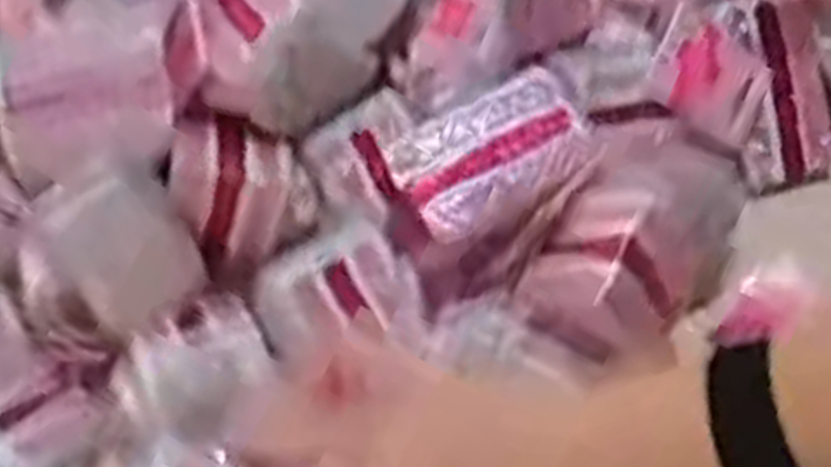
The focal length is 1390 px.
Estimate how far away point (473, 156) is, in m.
0.585
